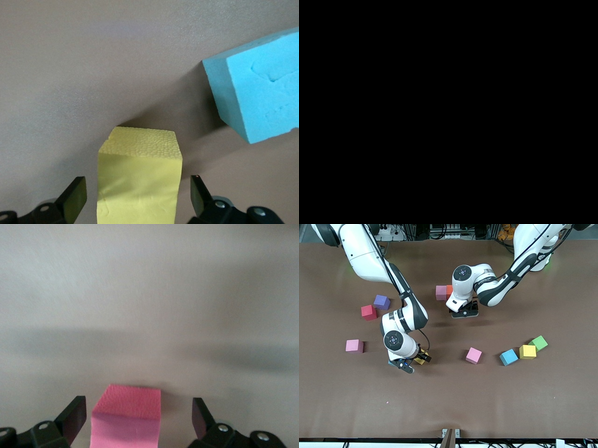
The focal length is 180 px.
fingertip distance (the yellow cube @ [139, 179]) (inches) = 1.6
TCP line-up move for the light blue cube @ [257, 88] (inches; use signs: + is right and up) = +2.9, +3.2
